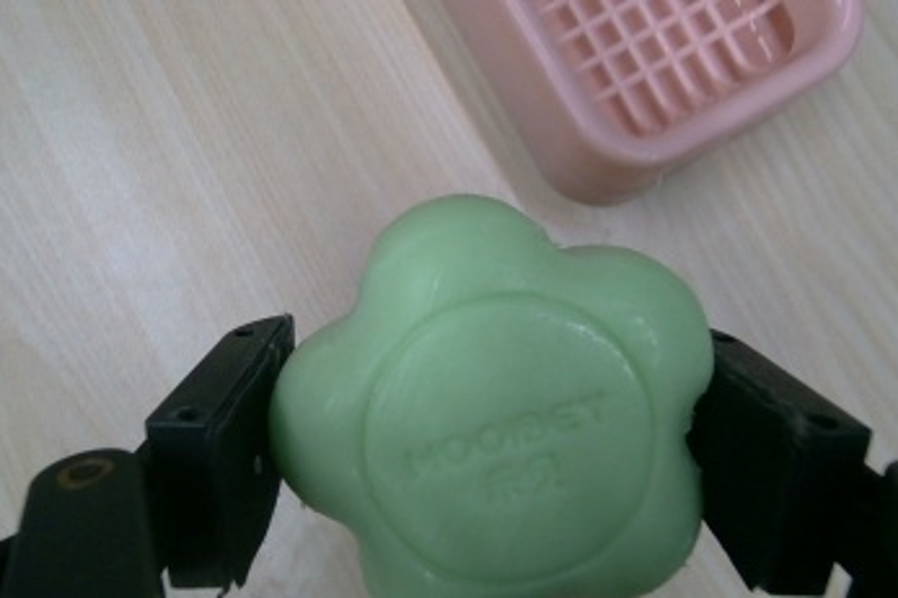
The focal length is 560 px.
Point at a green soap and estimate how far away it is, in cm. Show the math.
Position in the image: (482, 407)
Opposite edges: (273, 409), (692, 409)
Size in pixels = 692 - 273 = 419 px
Real size ≈ 5.7 cm
Distance from the camera = focal length · real size / size in pixels = 560 · 5.7 / 419 = 7.6 cm
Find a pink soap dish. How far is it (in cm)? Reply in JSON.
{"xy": [630, 81], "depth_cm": 16.0}
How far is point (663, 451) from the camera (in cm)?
7.4
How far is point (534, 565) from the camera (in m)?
0.07
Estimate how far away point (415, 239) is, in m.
0.07
